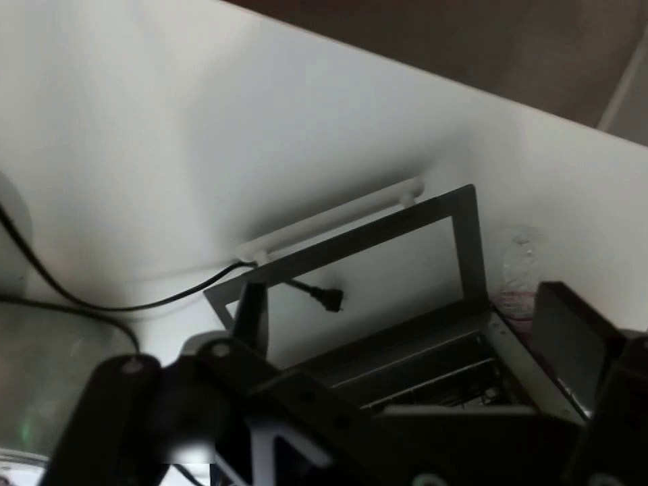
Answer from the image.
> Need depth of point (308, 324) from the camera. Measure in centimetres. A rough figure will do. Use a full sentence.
Seen from the camera, point (308, 324) lies at a depth of 57 centimeters.
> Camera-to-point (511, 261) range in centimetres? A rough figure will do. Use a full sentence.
The distance between the lens and point (511, 261) is 57 centimeters.
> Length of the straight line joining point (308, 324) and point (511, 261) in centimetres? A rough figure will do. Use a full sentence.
The 3D distance between point (308, 324) and point (511, 261) comes to 24 centimeters.
